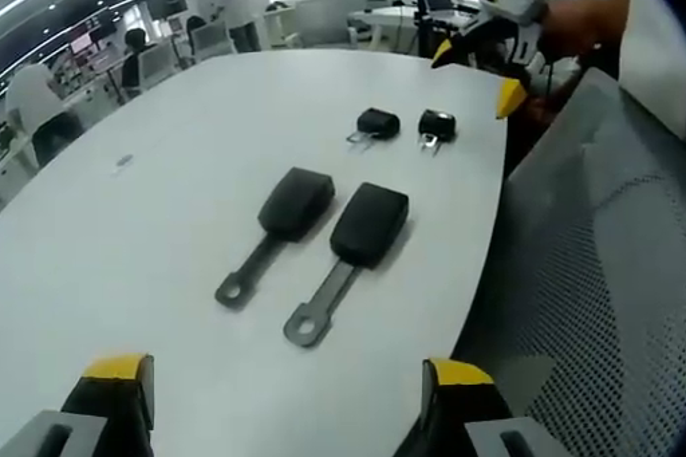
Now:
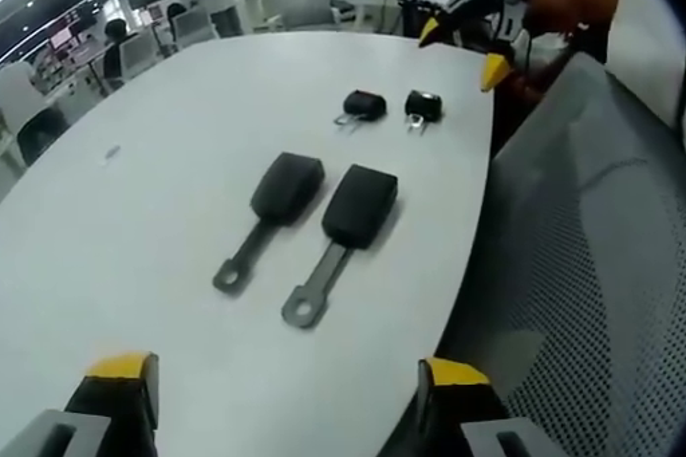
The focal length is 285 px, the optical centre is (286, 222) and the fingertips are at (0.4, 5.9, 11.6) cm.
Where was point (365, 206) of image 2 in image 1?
[375, 225]
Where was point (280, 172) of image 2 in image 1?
[290, 187]
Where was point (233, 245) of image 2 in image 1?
[238, 259]
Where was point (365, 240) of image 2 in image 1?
[373, 259]
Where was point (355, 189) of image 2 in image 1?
[365, 207]
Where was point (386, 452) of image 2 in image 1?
out of view
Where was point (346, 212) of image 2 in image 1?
[355, 230]
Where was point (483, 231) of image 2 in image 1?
[493, 254]
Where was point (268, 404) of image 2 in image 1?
[265, 421]
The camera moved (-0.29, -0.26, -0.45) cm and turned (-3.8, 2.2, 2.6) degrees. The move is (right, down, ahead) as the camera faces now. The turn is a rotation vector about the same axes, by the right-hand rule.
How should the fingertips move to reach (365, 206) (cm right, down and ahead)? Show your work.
In image 1: (375, 225)
Lens distortion: small
Without the rotation = (375, 225) rotated by (3.8, -2.2, -2.6) degrees = (363, 202)
Shift in y = 202 − 206 = -4 px, too small to triangulate
Estimated depth ≈ 23.7 cm
Right of the camera ≈ 6.8 cm
Down from the camera ≈ -1.4 cm
From the fingertips = (right, down, depth) − fingertips = (6.8, -1.4, 23.7) − (0.4, 5.9, 11.6) = (6.4, -7.3, 12.1) cm
Between the fingers? no
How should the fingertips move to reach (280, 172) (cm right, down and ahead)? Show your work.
In image 1: (290, 187)
Lens distortion: small
Without the rotation = (290, 187) rotated by (3.8, -2.2, -2.6) degrees = (277, 168)
Shift in y = 168 − 172 = -4 px, too small to triangulate
Estimated depth ≈ 27.9 cm
Right of the camera = (x − centre x) × depth ÷ focal length = (280 − 286) × 27.9 ÷ 285 = -0.6 cm
Down from the camera = (y − centre y) × depth ÷ focal length = (172 − 222) × 27.9 ÷ 285 = -4.9 cm
From the fingertips = (right, down, depth) − fingertips = (-0.6, -4.9, 27.9) − (0.4, 5.9, 11.6) = (-1.0, -10.8, 16.3) cm
Between the fingers? no
